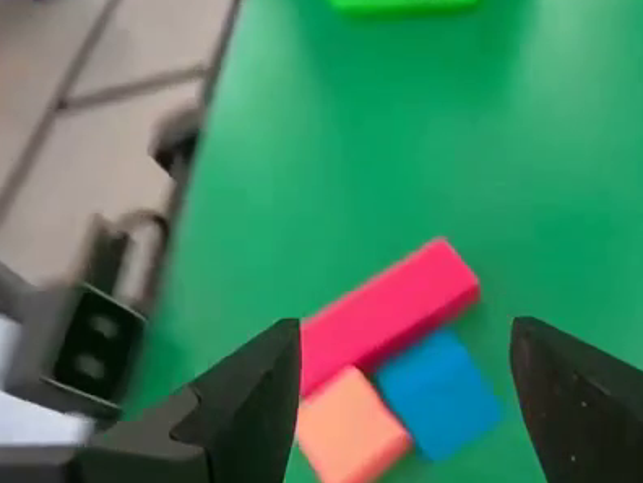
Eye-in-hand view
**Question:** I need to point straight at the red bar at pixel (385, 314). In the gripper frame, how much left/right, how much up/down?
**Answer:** 1mm to the right, 33mm down

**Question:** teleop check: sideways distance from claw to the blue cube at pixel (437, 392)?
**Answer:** 17mm to the right

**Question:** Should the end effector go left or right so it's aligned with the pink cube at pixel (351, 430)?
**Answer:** left

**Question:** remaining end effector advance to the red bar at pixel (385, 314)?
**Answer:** 73mm

